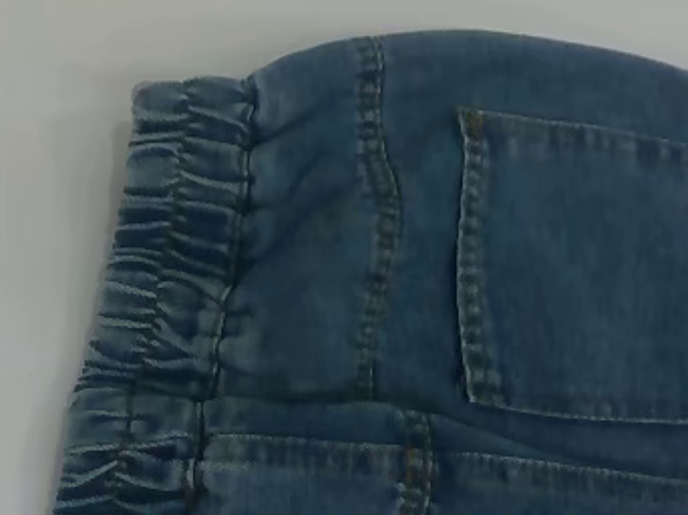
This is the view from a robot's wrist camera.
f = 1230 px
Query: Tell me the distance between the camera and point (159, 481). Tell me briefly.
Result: Close to 371mm.
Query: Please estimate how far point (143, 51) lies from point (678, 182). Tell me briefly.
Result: roughly 214mm
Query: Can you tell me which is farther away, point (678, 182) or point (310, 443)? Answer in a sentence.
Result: Point (678, 182) is deeper.
